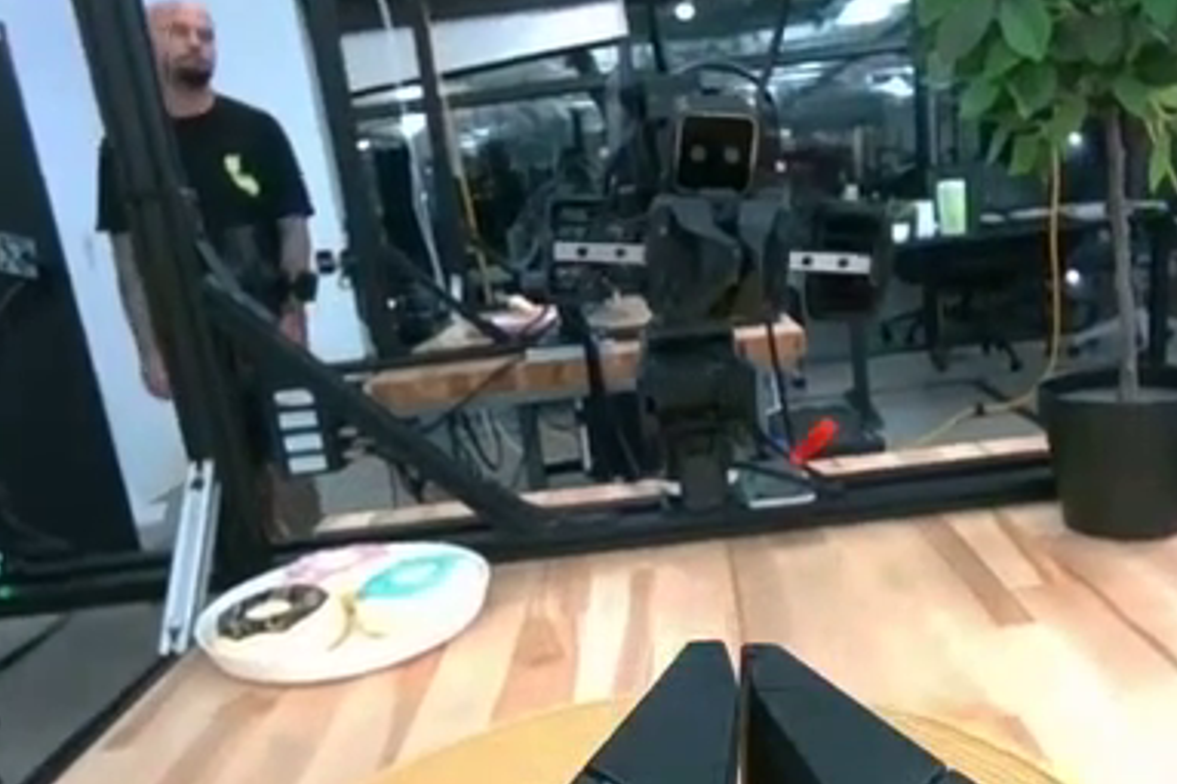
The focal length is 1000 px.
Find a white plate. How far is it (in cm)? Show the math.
Location: (419, 582)
Edges: (198, 642), (487, 584)
Apparent size = sqrt((487 - 198)**2 + (642 - 584)**2) = 295 px
Actual size ~ 18.2 cm
Depth = focal length * actual size / apparent size = 1000 * 18.2 / 295 = 61.7 cm
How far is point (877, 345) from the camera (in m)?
5.285
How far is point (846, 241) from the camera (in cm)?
55.1
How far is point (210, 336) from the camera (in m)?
0.725
